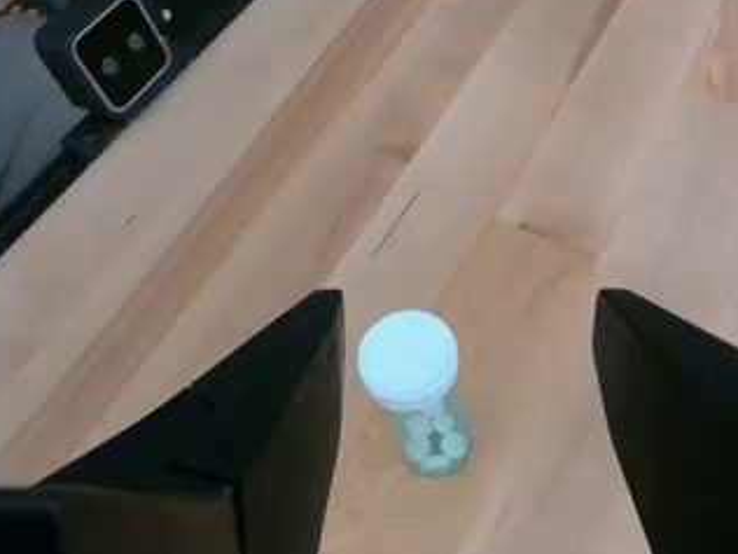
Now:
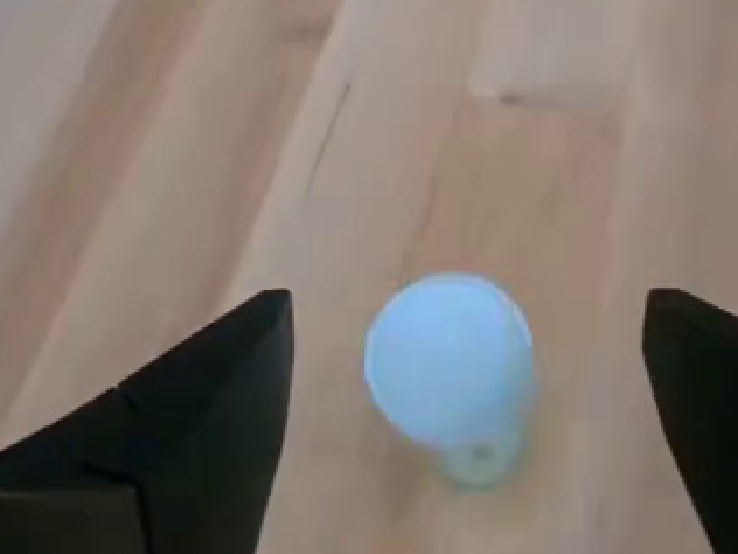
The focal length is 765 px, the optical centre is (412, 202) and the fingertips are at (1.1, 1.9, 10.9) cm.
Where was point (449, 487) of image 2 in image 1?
[408, 467]
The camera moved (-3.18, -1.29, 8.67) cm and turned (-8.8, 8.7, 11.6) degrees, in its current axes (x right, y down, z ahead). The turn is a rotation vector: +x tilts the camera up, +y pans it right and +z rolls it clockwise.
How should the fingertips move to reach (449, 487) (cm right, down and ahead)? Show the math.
Match in image 1: (408, 467)
Lens distortion: small
Without the rotation = (408, 467) rotated by (8.8, -8.7, -11.6) degrees = (334, 350)
Parallax in y = 350 − 487 = -137 px
Pixels from centre = 350 − 202 = 148 px
Depth = (focal length × move down − pixels from centre × move ahead) ÷ parallax = (765 × (-1.29) − 148 × 8.67) ÷ (-137) = (-986.85 − 1283.16) ÷ (-137) = -2270.01 ÷ (-137) = 16.6 cm
Right of the camera = (x − centre x) × depth ÷ focal length = (449 − 412) × 16.6 ÷ 765 = 0.8 cm
Down from the camera = (y − centre y) × depth ÷ focal length = (487 − 202) × 16.6 ÷ 765 = 6.2 cm
From the fingertips = (right, down, depth) − fingertips = (0.8, 6.2, 16.6) − (1.1, 1.9, 10.9) = (-0.3, 4.3, 5.7) cm
If I closed now, would that point be between the fingertips? no
